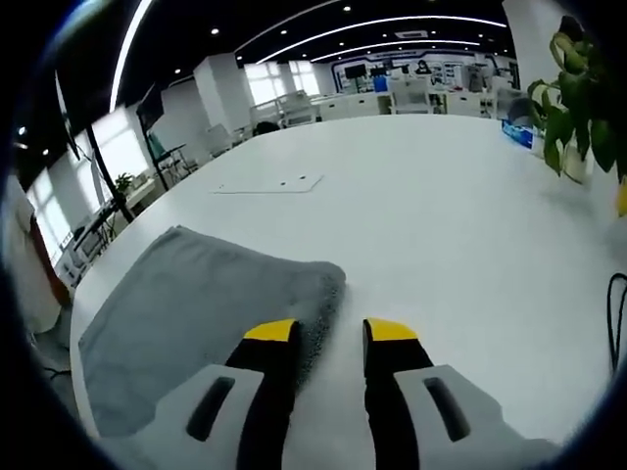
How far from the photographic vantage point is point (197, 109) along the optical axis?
370.9 cm

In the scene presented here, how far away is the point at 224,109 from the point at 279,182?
4.425 meters

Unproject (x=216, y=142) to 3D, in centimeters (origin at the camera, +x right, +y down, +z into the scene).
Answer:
(-185.2, -148.7, 299.7)

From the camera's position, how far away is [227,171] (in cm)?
54.7

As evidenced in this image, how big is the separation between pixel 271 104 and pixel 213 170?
2491 millimetres

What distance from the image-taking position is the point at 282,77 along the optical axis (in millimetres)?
5010

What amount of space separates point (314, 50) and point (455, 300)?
23.915 ft

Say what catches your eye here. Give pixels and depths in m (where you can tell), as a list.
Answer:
- flat white panel (266, 183): 0.366 m
- leafy plant (578, 108)
- towel (186, 304): 0.163 m

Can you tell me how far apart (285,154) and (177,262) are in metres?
0.381

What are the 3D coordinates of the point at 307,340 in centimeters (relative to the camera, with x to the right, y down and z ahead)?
(-1.1, 6.9, 11.6)

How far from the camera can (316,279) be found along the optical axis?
14.3 cm

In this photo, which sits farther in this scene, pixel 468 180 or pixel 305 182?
pixel 305 182

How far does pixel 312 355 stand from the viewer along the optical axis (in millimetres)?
114

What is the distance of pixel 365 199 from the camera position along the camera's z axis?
0.244 meters

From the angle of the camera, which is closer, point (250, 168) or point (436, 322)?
point (436, 322)

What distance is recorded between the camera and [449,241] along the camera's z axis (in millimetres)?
161

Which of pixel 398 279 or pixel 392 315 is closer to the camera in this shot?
pixel 392 315

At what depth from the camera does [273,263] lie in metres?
0.173
